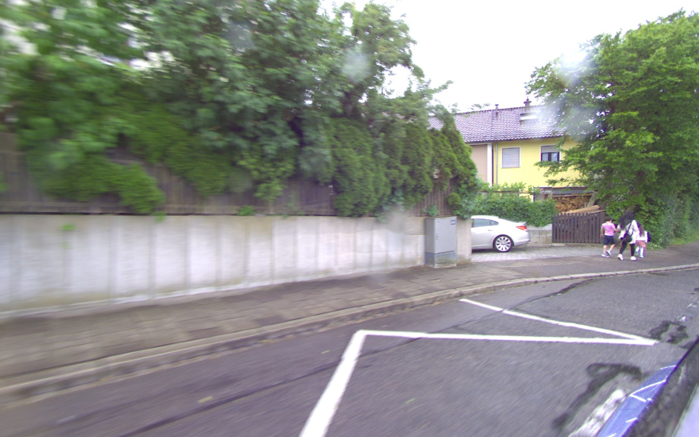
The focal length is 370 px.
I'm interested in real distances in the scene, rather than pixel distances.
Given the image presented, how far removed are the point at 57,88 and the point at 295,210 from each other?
157 inches

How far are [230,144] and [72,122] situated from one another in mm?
1960

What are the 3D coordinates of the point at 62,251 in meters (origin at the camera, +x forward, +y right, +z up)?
(4.69, -3.68, -0.41)

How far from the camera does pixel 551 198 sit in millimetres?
15631

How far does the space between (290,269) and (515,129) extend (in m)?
24.5

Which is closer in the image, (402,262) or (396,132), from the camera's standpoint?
(396,132)

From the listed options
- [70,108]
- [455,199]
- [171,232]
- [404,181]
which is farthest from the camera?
[455,199]

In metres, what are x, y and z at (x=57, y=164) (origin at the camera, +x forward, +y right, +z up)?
(4.28, -3.44, 0.60)

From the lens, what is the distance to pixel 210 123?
5290 millimetres

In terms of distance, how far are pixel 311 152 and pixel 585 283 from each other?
6.61m

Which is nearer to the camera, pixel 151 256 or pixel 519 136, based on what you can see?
pixel 151 256

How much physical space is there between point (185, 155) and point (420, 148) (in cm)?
481

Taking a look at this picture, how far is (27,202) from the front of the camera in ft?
14.7

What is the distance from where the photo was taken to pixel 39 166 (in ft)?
14.5

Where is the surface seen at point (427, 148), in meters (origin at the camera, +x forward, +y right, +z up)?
(8.26, 1.76, 1.51)

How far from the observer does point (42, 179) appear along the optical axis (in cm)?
448

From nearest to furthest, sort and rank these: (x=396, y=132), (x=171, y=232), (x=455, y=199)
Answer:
(x=171, y=232), (x=396, y=132), (x=455, y=199)

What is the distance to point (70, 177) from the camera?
15.0 feet

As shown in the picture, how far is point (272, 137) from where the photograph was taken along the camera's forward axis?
228 inches

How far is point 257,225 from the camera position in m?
6.42

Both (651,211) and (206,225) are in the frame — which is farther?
(651,211)

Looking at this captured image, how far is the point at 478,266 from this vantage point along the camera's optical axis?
9.18 m

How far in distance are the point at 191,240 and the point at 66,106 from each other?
2310mm
